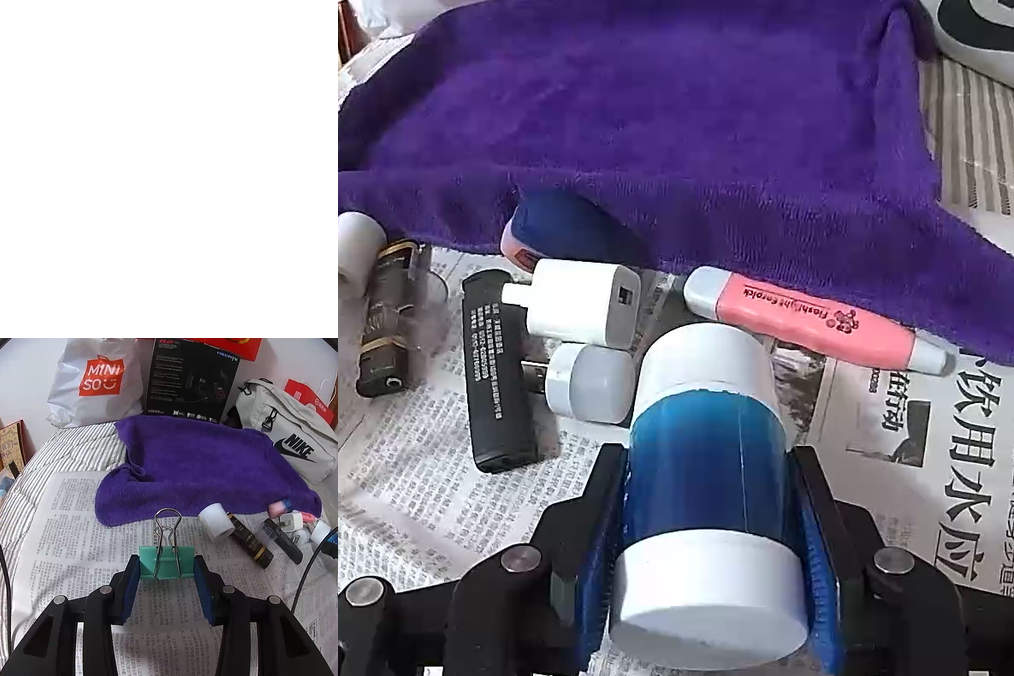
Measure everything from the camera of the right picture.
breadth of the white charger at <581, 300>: 0.025 m
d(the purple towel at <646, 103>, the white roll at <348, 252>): 0.164 m
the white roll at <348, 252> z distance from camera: 0.193 m
